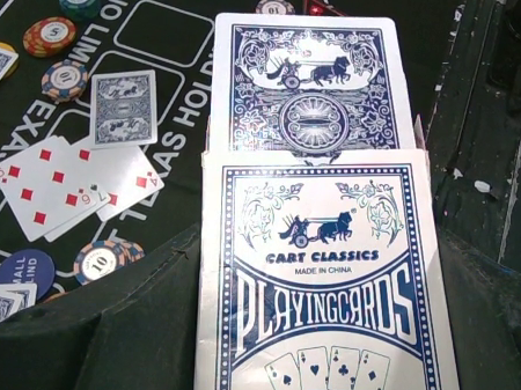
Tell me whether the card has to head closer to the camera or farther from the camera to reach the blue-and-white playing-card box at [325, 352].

closer

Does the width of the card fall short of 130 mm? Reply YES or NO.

YES.

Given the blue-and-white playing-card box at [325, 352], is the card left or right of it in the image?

left

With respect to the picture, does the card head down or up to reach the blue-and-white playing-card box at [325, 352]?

down

